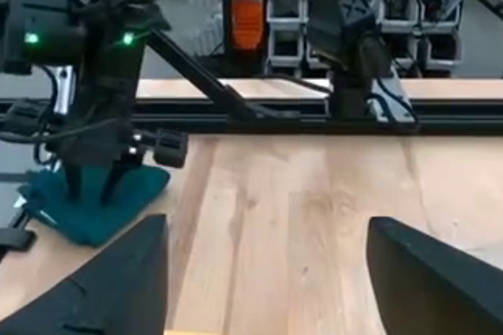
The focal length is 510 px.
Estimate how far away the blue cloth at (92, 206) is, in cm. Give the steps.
Actual size ~ 13.4 cm
Edges: (26, 209), (146, 205)
Size in pixels = sqrt((146 - 26)**2 + (209 - 205)**2) = 120 px
Distance from the camera = focal length * actual size / size in pixels = 510 * 13.4 / 120 = 57.0 cm
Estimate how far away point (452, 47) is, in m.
2.272
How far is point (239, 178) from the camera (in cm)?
60.2
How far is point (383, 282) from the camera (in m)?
0.098
